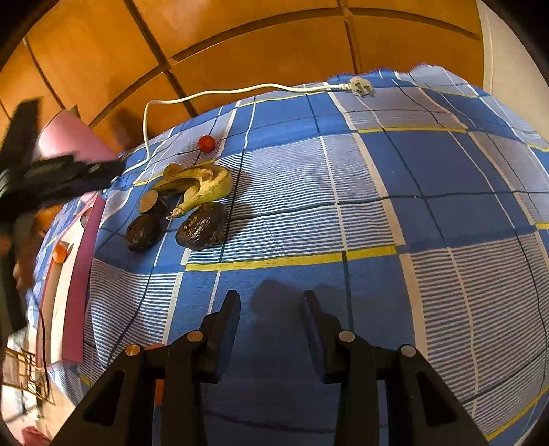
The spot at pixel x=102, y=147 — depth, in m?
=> 0.349 metres
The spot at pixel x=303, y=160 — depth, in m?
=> 0.209 metres
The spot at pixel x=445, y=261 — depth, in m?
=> 0.107 metres
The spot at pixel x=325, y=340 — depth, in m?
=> 0.072 metres
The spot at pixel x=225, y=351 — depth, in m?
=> 0.072 metres
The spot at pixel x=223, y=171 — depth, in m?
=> 0.194 metres
